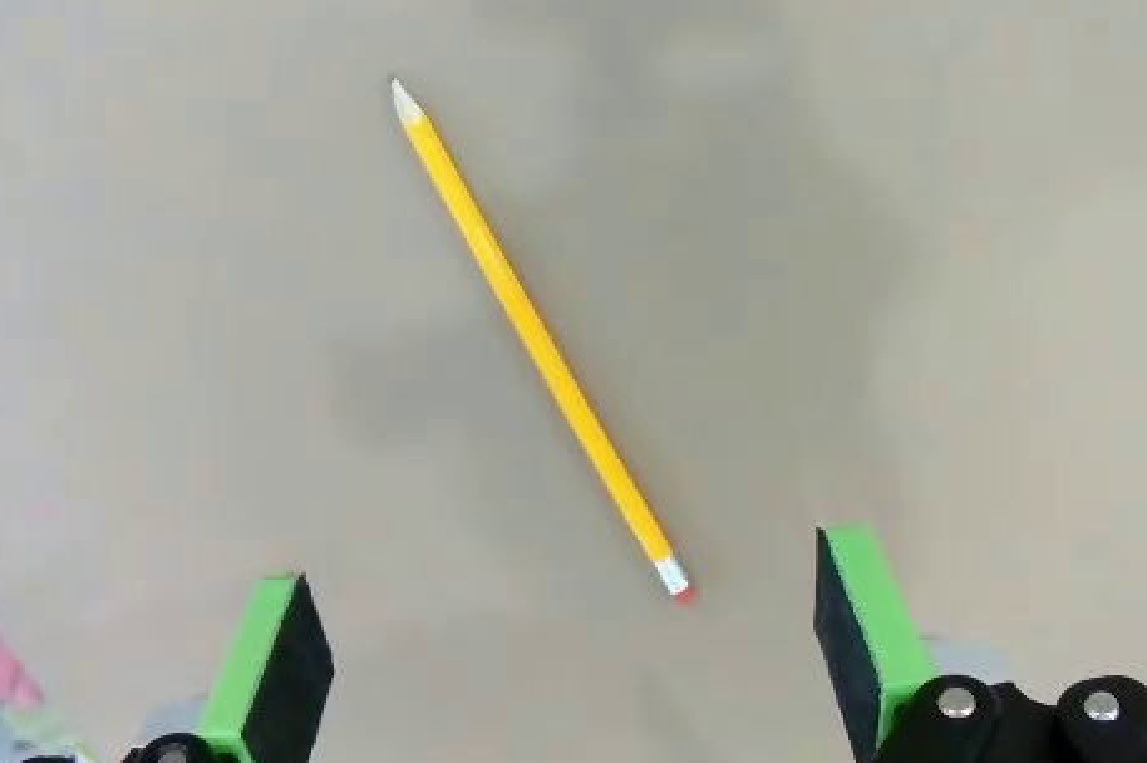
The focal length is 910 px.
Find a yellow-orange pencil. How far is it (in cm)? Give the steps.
Location: (422, 134)
Endpoints: (392, 82), (684, 600)
Size in pixels = sqrt((684 - 392)^2 + (600 - 82)^2) = 595 px
Actual size: about 18.5 cm
Depth = focal length * actual size / size in pixels = 910 * 18.5 / 595 = 28.3 cm
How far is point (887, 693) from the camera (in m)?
0.099
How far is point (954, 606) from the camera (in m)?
0.273
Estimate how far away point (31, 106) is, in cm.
27.7
